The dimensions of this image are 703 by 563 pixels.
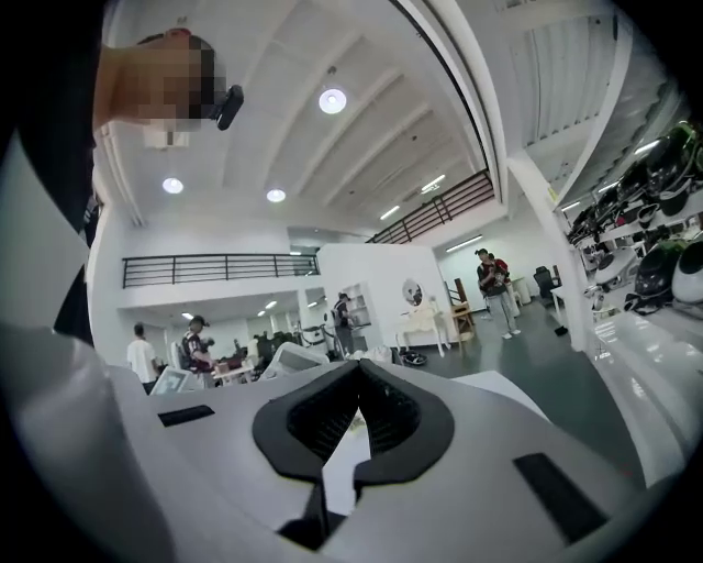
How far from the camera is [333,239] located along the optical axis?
7.647 m

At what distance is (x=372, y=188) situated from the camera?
6.747m

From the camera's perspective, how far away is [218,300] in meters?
3.729

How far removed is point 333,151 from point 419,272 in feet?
15.973

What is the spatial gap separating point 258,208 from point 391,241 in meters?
4.877

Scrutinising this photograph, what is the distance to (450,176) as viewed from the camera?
6.476m

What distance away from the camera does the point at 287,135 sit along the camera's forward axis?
370.8 centimetres

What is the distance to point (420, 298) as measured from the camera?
10.860ft

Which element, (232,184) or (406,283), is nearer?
(406,283)

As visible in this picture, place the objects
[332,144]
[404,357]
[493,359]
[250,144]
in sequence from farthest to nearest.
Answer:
[332,144], [250,144], [404,357], [493,359]

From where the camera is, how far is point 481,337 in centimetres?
274.4

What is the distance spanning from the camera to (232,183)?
14.255ft

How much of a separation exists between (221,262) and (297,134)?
4.333 m

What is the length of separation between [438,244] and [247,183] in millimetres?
6539

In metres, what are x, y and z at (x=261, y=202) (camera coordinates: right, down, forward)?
(-3.491, -2.807, 5.245)

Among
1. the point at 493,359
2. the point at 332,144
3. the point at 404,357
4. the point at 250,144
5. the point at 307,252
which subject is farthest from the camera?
the point at 307,252

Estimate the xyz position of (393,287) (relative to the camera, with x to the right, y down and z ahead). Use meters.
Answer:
(0.827, 0.177, 3.746)

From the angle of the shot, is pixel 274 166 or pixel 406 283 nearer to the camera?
pixel 406 283

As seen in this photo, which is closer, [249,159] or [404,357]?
[404,357]

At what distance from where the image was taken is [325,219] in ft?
22.933

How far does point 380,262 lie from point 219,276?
14.531 feet

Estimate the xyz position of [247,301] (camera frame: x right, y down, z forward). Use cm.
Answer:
(-343.5, 68.8, 460.6)

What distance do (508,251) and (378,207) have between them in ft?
19.984
